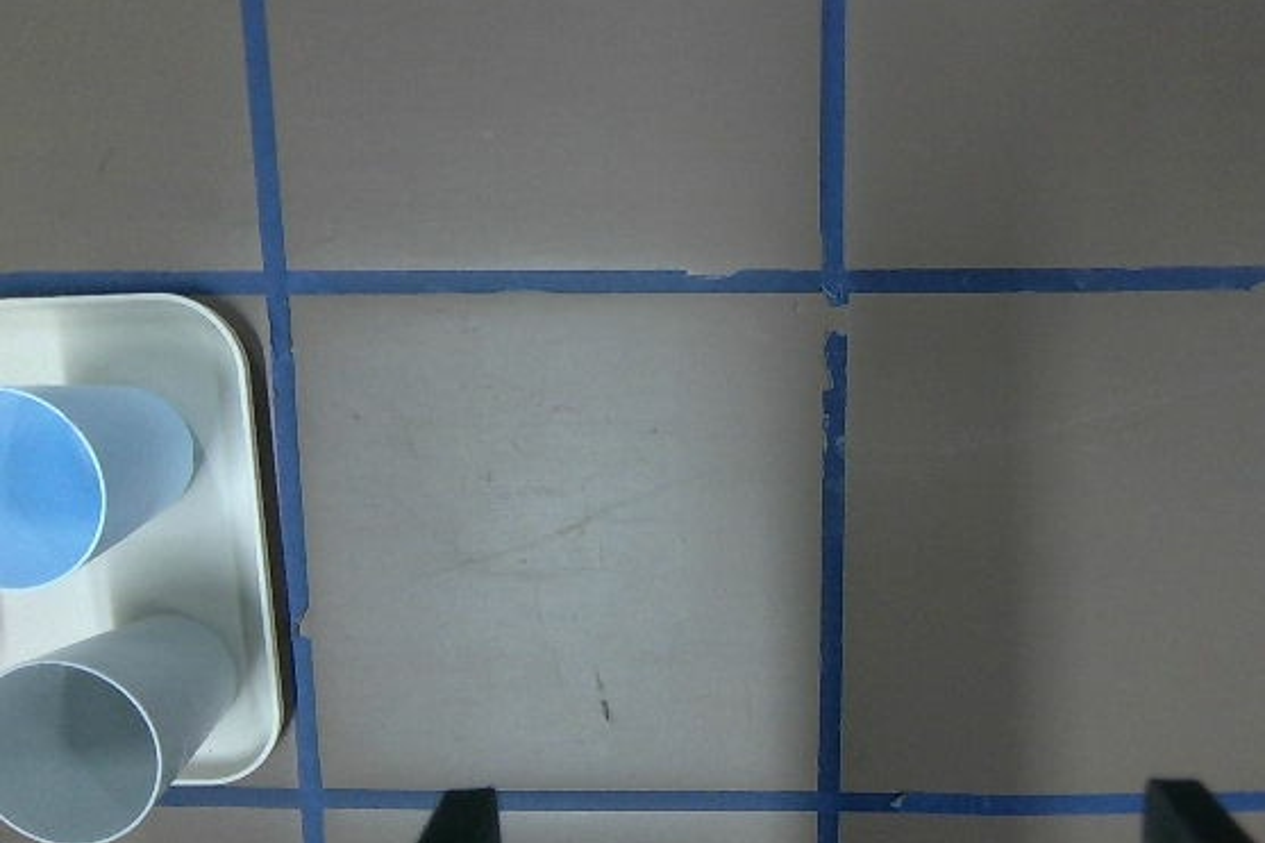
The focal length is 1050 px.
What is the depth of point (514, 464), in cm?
46.5
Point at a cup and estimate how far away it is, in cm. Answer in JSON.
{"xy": [107, 714], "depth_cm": 45.7}
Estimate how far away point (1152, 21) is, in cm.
43.0
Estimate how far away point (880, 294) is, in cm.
45.0
